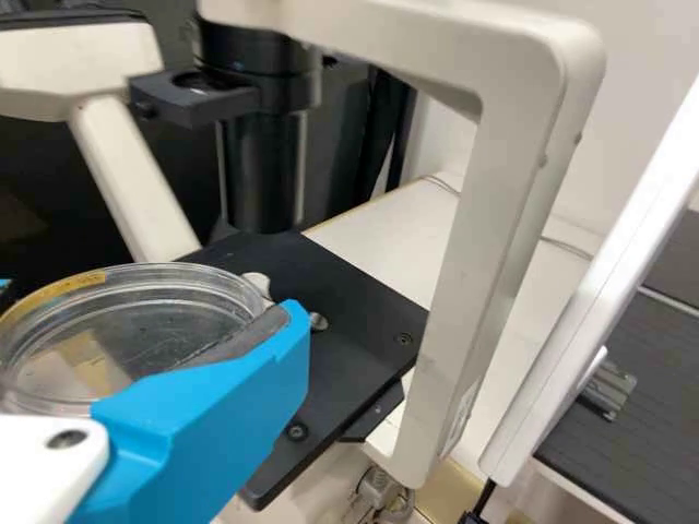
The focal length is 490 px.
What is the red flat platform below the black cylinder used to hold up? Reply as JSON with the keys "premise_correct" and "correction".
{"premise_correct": false, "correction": "The flat platform below the cylinder is black, not red."}
I'd like to know the distance between the spot at column 599, row 454 and the black stage at pixel column 329, row 359. Give it in centimeters.
18.4 cm
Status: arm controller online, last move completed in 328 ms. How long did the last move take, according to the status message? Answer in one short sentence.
The last move took 328 ms.
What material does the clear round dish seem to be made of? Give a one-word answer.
Plastic
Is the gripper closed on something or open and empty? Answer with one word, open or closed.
Closed
